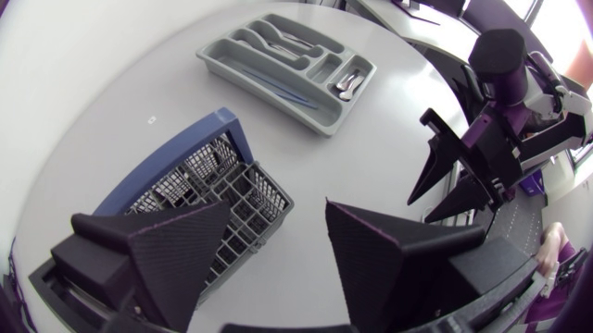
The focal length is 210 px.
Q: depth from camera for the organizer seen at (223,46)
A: around 45.8cm
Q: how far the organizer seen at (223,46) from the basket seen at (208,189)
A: around 39.9cm
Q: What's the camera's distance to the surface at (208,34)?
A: around 54.9cm
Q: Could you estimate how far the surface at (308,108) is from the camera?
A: around 42.5cm
